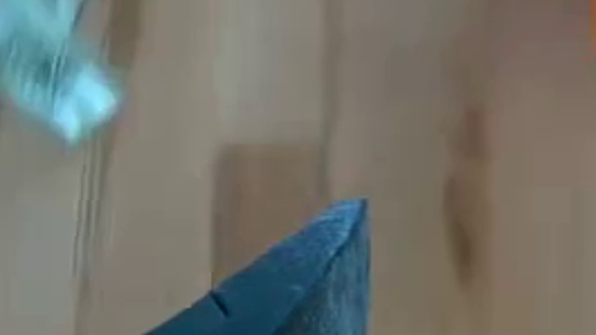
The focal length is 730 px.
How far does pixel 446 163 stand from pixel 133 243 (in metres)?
0.107

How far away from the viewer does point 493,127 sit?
7.98 inches

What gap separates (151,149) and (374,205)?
81 millimetres

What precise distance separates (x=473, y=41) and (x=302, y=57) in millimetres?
56

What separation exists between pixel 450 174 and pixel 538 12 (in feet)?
0.175

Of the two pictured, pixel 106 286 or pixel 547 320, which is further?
pixel 106 286

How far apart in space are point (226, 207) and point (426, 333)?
0.075 meters

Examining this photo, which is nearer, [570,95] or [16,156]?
[570,95]

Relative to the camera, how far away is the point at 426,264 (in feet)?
0.679

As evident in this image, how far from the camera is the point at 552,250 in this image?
0.191m

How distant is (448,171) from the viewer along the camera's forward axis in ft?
0.680

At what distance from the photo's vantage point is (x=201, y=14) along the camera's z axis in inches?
10.01

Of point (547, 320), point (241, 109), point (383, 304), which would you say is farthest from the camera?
point (241, 109)

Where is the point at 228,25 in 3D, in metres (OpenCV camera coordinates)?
(-0.022, -0.047, 0.249)

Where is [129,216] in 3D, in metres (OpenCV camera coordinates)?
(-0.052, 0.015, 0.256)

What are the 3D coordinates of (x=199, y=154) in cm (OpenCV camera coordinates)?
(-3.0, -0.5, 24.7)

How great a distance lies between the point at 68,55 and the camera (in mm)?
271

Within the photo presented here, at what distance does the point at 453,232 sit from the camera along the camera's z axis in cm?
20.4

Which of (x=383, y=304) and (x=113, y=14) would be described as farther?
(x=113, y=14)

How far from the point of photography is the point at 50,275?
267mm

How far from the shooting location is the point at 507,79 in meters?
0.203

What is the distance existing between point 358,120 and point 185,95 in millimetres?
63

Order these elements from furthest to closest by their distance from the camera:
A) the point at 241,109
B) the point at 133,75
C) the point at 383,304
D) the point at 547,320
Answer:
the point at 133,75 > the point at 241,109 > the point at 383,304 > the point at 547,320
